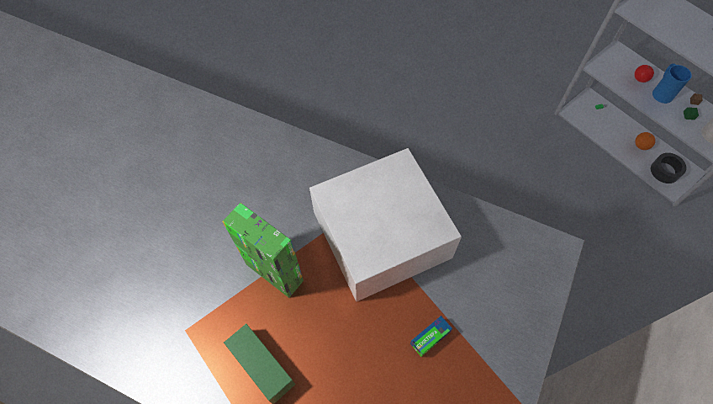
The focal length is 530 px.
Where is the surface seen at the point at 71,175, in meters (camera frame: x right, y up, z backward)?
(-0.512, 0.048, -0.947)

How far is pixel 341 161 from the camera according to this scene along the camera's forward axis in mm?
956

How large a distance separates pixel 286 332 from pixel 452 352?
0.841 feet

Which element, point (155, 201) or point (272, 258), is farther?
point (155, 201)

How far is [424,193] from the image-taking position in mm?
821

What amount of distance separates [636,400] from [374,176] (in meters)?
0.650

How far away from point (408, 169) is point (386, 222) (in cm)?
10.0

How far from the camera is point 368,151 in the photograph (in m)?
2.063

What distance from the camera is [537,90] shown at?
7.193 ft

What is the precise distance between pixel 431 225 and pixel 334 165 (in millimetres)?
242

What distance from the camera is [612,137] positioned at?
6.801 ft

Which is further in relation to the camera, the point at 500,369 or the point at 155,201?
the point at 155,201

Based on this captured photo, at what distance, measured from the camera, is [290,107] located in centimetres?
216.4

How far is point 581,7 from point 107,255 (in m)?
2.318

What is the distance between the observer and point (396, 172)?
838mm

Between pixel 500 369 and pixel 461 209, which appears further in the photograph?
pixel 461 209

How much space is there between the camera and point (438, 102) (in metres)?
2.169

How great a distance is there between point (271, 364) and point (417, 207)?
315 millimetres

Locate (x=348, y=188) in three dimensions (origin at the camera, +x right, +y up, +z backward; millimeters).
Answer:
(-13, 20, -826)

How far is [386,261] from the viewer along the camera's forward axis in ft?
2.526

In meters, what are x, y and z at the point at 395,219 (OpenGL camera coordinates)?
(0.059, -0.026, -0.801)

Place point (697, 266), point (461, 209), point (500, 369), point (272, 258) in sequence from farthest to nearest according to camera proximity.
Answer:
point (697, 266)
point (461, 209)
point (500, 369)
point (272, 258)

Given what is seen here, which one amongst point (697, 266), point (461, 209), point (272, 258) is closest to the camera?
point (272, 258)
